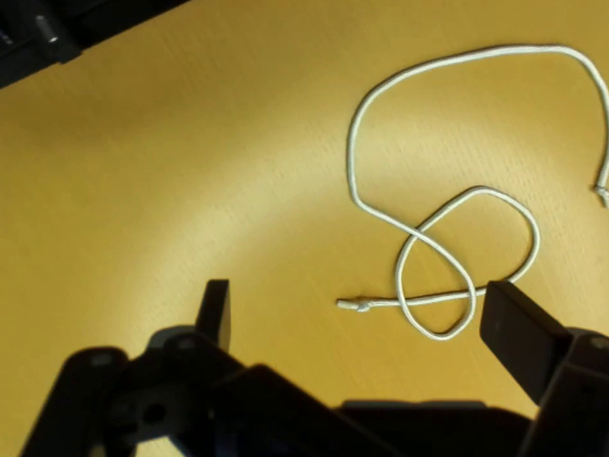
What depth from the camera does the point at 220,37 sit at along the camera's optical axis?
384 millimetres

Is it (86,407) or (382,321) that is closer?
(86,407)

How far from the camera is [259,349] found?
47.7 centimetres

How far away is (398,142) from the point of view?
0.44 metres

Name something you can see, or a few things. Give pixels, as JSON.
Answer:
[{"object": "rope", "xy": [351, 152]}]

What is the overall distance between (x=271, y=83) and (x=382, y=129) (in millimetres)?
109

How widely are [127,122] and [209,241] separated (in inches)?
4.94

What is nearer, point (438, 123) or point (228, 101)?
point (228, 101)

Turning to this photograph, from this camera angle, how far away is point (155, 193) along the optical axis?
16.15 inches

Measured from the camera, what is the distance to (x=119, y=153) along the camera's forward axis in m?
0.39

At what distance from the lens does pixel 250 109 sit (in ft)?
1.33

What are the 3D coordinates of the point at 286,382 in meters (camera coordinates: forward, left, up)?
(0.094, 0.004, -0.031)

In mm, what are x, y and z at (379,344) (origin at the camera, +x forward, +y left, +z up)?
(502, -78, -121)

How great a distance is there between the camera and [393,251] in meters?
0.47

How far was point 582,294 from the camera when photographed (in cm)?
53.0

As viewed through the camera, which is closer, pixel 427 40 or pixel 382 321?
pixel 427 40

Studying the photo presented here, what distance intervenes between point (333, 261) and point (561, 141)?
0.24 metres

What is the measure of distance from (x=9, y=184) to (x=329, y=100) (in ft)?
0.93
